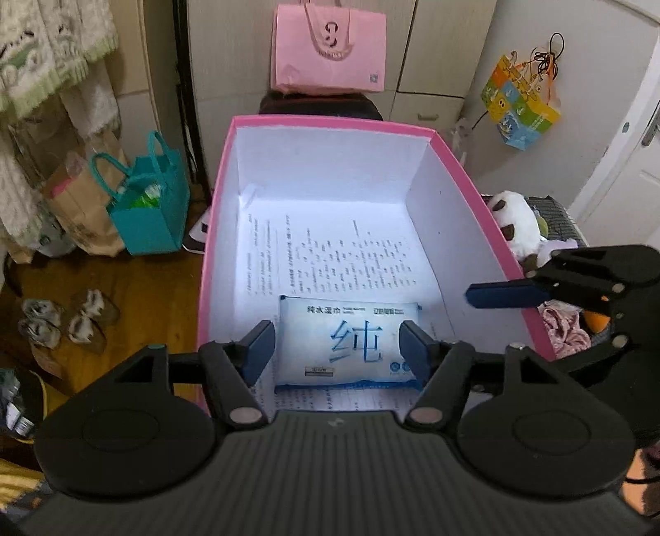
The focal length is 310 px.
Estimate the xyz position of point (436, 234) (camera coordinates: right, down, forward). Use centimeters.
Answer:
(10.4, -2.0, 29.9)

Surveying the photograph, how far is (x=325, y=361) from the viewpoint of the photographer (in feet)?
0.738

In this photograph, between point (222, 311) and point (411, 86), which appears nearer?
point (222, 311)

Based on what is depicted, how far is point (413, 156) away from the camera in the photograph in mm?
310

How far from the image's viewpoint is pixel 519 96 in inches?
28.37

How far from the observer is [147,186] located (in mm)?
815

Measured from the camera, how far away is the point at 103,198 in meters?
0.730

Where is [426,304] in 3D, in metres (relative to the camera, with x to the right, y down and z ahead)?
(0.089, 0.049, 0.283)

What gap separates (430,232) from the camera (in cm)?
31.0

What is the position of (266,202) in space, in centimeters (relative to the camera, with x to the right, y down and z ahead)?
(-7.4, -5.7, 33.3)

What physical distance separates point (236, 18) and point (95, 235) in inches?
30.86

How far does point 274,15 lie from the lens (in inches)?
26.23

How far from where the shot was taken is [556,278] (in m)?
0.145

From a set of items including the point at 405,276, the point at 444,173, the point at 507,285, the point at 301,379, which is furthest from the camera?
the point at 405,276

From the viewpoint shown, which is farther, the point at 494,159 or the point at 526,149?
the point at 494,159

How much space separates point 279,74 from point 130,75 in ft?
1.806

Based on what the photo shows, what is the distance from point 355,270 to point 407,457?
10.02 inches

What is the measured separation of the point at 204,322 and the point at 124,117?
1112 millimetres

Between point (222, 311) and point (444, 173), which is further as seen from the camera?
point (444, 173)

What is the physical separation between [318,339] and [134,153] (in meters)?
1.140

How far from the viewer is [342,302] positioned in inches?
10.31

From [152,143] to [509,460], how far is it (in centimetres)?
90.2

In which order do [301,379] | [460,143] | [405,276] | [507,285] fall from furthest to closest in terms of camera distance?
[460,143], [405,276], [301,379], [507,285]
